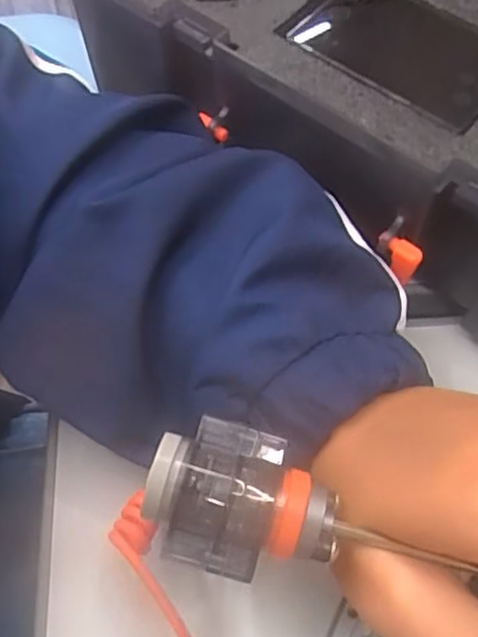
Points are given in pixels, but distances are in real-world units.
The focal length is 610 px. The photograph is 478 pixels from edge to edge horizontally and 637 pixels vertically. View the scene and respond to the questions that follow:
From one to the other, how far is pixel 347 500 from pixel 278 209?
0.11 meters

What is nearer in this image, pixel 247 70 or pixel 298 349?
pixel 298 349

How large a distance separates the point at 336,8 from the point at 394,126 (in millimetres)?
76

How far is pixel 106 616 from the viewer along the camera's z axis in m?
0.22

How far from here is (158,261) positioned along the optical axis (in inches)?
8.47

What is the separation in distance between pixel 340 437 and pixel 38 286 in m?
0.12

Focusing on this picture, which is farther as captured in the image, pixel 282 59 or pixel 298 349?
pixel 282 59

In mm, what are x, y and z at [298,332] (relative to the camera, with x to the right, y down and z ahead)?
(19, 6, 197)

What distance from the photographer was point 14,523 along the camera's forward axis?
0.38 m

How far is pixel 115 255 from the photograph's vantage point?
21.1cm

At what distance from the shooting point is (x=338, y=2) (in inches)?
11.24

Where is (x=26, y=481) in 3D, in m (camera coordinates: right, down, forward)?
(-0.139, 0.109, 0.398)

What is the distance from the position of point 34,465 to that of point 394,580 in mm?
315

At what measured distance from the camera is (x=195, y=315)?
0.21m

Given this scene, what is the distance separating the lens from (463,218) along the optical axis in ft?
0.76

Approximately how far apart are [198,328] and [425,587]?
10.5 cm

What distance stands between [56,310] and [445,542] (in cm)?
14.9

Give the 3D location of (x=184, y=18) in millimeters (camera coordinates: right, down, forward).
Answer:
(-22, -121, 269)

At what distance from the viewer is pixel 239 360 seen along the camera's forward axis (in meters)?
0.20

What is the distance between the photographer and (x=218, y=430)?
0.16 meters
